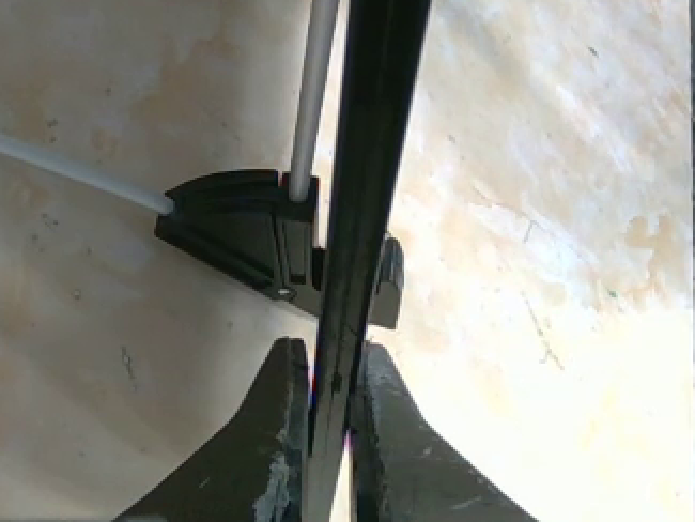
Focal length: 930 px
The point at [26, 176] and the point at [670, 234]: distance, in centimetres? Roughly 32.1 centimetres.
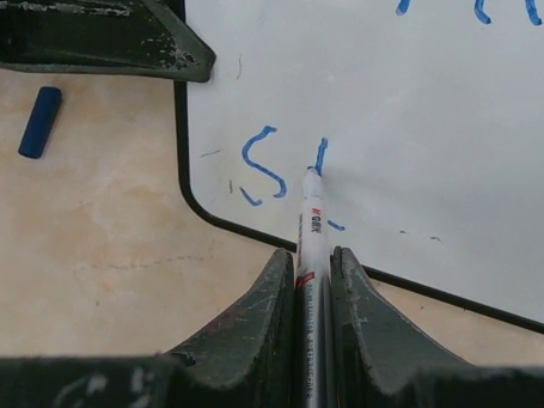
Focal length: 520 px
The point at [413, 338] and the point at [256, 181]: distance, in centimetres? Roughly 16.2 centimetres.
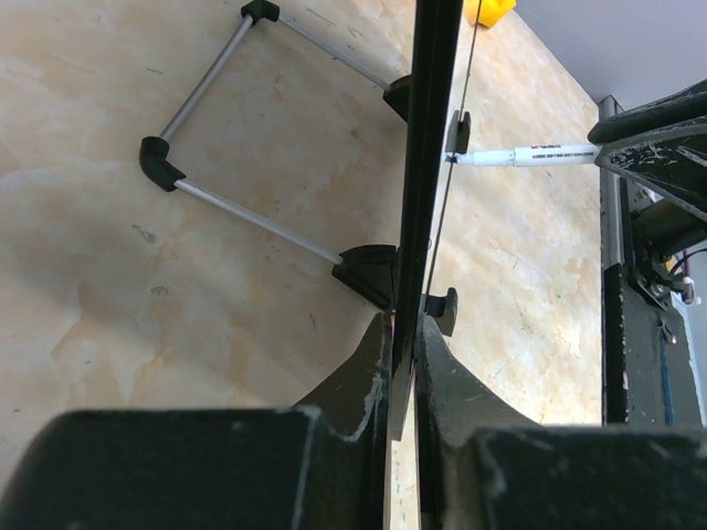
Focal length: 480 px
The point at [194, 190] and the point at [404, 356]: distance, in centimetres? Roughly 14.7 centimetres.
